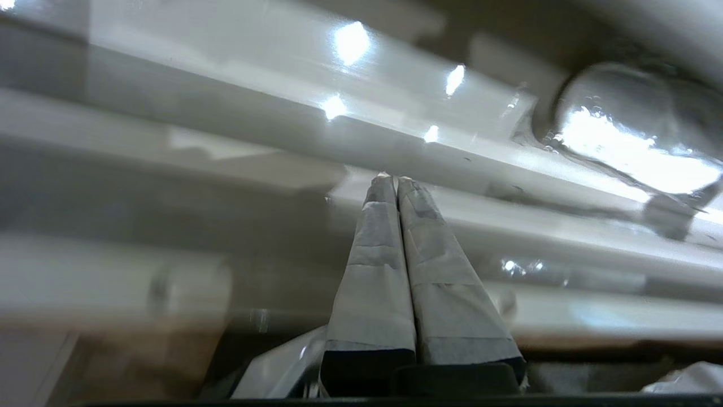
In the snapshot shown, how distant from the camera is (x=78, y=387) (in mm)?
715

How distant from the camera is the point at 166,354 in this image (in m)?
0.832

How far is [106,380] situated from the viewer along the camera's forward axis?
2.648ft

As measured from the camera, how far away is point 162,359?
0.834 metres
